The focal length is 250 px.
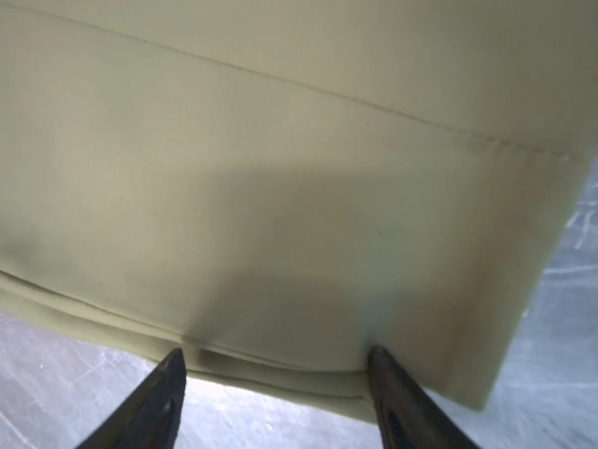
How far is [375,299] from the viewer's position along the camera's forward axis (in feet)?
0.32

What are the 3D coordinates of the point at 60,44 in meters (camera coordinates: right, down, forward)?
(-0.091, -0.064, 0.086)

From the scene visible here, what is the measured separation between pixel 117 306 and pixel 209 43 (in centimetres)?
10.4

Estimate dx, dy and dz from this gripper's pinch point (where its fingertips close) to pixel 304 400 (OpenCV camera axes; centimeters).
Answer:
(1.1, 1.7, 0.6)

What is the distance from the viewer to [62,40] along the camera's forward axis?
0.281ft

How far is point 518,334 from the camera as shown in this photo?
10.1 cm

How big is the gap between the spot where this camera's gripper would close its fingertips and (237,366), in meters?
0.02

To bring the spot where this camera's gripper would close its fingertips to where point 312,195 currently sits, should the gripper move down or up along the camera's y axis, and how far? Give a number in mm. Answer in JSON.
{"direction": "up", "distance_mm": 58}

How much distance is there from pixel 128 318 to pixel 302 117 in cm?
10.6

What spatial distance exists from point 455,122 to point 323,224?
0.175 feet

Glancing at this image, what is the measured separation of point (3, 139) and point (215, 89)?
0.09m

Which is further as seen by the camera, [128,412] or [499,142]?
[499,142]

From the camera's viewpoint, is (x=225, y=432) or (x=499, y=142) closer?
(x=499, y=142)

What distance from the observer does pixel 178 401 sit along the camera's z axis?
3.45 inches

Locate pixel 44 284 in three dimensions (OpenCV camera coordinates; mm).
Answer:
(-113, 25, 103)

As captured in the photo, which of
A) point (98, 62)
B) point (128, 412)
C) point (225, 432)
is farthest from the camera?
point (225, 432)

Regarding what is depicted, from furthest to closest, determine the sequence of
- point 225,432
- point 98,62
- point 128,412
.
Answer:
point 225,432, point 98,62, point 128,412

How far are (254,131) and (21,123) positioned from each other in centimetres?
9.7

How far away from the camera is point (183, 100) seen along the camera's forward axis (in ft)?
0.29

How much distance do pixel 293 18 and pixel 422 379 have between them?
0.13 m

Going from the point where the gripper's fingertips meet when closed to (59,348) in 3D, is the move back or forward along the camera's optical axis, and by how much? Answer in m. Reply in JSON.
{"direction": "forward", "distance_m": 0.024}

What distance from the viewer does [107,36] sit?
0.09 metres

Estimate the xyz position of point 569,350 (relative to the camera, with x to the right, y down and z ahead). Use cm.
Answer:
(9.6, 4.2, 10.0)

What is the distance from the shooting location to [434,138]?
0.09 metres

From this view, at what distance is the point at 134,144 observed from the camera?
9.1 centimetres

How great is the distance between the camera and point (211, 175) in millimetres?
93

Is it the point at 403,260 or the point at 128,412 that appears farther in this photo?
the point at 403,260
